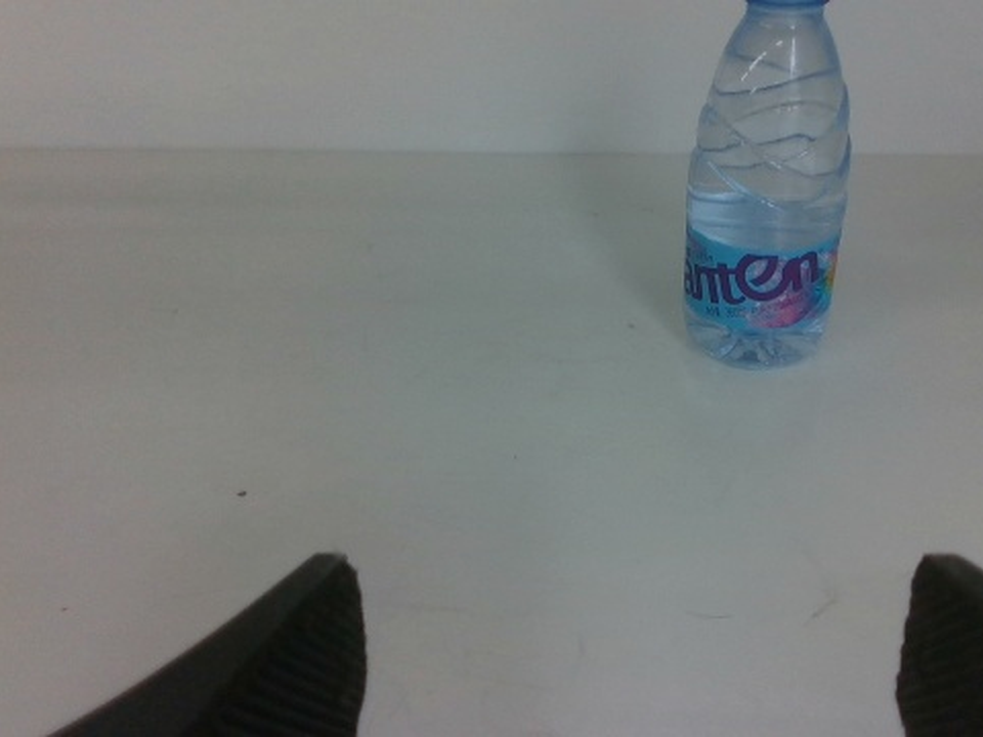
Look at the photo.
Question: What lateral and vertical jog brings the TCP onto the line toward the bottle? In centimeters, please.
Answer: The offset is 6.3 cm to the right and 2.4 cm up.

Question: Please estimate how far the bottle lies ahead of the gripper tips along its pointing axis. In centimeters, please.
Answer: About 25.8 cm.

